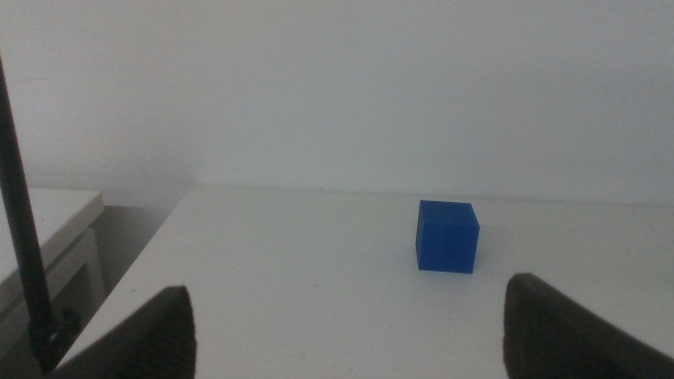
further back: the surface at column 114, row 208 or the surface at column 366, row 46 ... the surface at column 114, row 208
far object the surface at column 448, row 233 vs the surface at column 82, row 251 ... the surface at column 82, row 251
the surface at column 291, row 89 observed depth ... 61 centimetres
